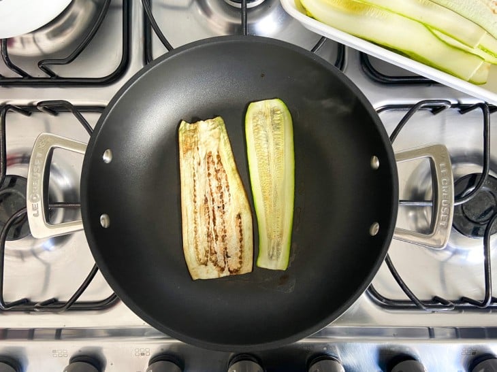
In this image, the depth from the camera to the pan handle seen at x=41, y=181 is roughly 0.523m.
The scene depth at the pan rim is 0.527m.
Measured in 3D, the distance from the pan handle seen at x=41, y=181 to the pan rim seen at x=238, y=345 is 0.243m.
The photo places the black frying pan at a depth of 0.604m.
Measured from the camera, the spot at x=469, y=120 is 0.591m away.
